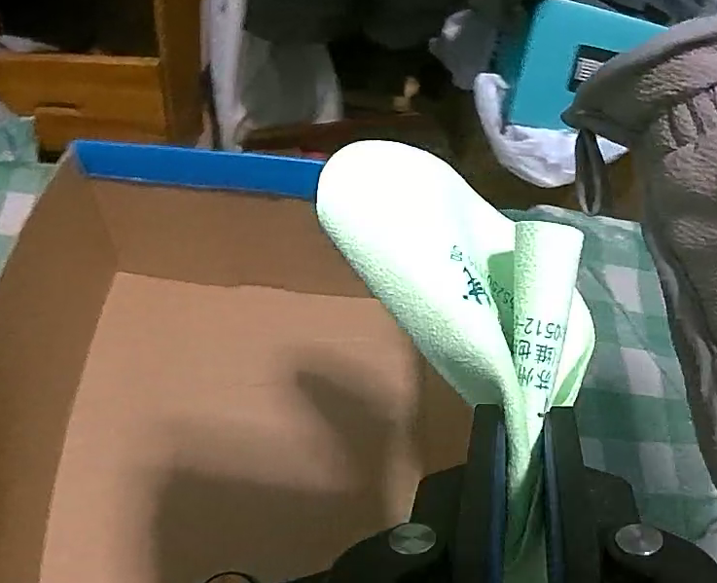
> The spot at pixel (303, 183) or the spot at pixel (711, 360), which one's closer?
The spot at pixel (711, 360)
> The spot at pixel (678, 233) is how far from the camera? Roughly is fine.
Around 5 in
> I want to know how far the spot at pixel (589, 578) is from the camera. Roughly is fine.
Around 3 in
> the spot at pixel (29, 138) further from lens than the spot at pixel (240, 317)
Yes
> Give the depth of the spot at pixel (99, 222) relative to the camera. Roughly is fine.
Around 14 in
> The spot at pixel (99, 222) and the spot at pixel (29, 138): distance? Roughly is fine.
Around 11 in
